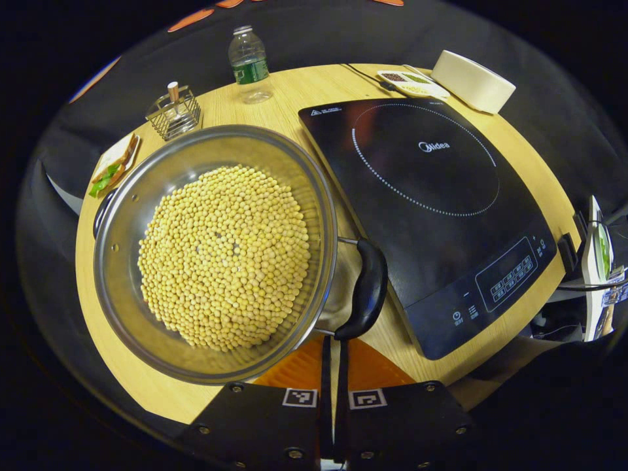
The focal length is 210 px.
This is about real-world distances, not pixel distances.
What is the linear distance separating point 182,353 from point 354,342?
14.8cm

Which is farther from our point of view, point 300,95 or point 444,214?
point 300,95

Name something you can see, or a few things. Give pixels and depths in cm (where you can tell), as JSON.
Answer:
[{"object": "round wooden table", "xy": [108, 347]}, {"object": "sandwich", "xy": [113, 171]}, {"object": "wire holder", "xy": [173, 112]}, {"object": "black induction cooktop", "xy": [435, 197], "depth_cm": 15.0}, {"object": "steel pot", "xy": [122, 261]}, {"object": "white boxy appliance", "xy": [473, 80]}]

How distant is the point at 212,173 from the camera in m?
0.20

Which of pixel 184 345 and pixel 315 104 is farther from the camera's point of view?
pixel 315 104

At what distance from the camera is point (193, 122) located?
0.23 m

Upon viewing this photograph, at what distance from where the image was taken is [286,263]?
0.17 metres

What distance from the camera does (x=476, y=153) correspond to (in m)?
0.17

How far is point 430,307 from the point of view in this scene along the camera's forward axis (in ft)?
0.41

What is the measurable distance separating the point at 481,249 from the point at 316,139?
0.18 metres

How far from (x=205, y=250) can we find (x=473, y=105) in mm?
540

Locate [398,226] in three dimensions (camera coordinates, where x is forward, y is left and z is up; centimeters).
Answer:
(14.5, -6.2, 0.8)

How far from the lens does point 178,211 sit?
0.19 meters

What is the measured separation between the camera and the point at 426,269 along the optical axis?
0.13 m

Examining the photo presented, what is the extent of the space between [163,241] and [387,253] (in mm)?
216

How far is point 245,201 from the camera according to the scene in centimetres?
19.2

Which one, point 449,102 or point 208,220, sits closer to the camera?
point 208,220

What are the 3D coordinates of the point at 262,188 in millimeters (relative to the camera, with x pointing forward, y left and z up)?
(195, 50, 52)
